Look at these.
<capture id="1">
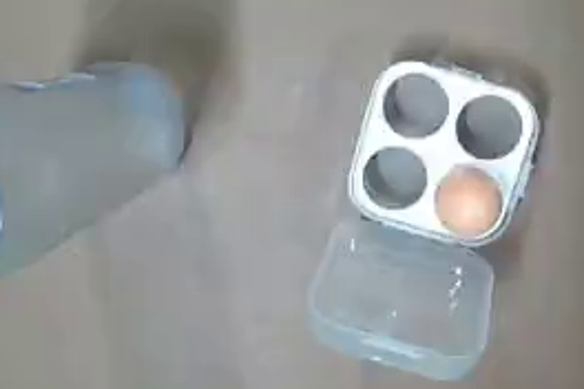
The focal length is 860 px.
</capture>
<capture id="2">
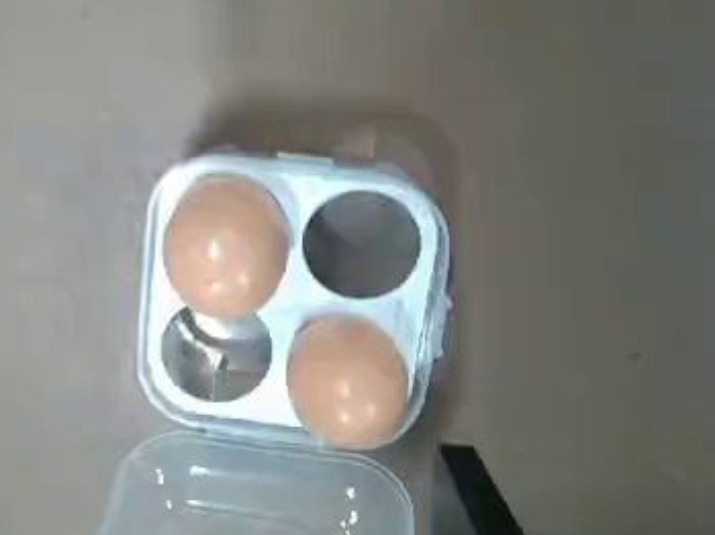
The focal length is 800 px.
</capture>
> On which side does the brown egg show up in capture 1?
Right.
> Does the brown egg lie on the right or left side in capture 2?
Left.
